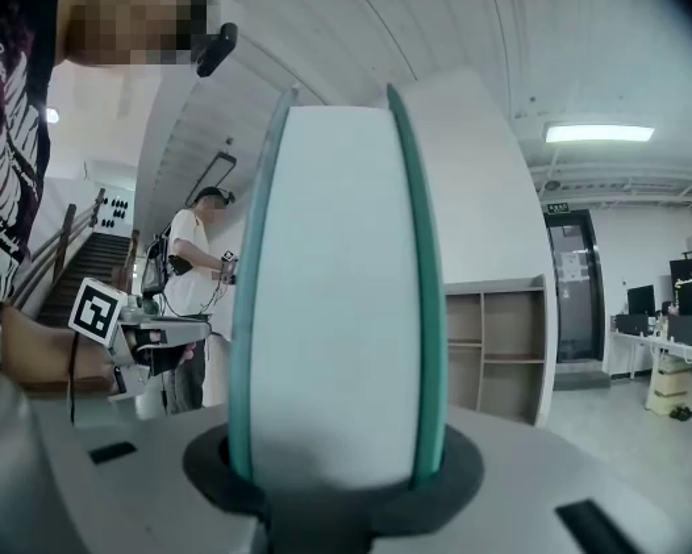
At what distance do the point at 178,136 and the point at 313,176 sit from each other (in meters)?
2.501

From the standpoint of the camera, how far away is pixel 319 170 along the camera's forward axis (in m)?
0.071

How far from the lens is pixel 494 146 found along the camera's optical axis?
0.852 m

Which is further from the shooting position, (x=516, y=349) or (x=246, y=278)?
(x=516, y=349)

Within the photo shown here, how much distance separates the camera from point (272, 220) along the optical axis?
0.066m

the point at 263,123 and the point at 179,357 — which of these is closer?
the point at 179,357

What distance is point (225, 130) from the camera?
1507mm

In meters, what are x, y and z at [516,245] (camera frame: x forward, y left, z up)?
(0.767, -0.782, 0.157)

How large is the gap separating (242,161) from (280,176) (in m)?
2.564

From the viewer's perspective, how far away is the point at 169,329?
21.0 centimetres

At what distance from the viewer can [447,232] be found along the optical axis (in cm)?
95.9

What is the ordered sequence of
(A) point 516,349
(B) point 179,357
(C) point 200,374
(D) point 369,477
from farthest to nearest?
(C) point 200,374 > (A) point 516,349 > (B) point 179,357 > (D) point 369,477

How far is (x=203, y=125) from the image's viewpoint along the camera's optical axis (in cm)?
137.6

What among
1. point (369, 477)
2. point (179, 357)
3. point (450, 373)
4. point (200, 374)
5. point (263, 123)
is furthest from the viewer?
point (263, 123)

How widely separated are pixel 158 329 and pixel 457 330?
1048 mm

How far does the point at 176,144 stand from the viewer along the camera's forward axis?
4.790ft

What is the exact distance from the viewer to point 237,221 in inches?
93.27

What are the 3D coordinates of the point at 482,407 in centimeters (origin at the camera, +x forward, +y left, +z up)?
(72.3, -64.9, -59.3)

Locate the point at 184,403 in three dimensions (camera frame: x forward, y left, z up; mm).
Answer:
(884, 1014, -785)

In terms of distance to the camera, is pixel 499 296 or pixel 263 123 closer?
pixel 499 296

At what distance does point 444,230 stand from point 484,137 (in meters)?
0.616

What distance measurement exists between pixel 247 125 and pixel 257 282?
2.227 meters

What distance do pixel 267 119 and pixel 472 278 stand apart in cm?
204.3
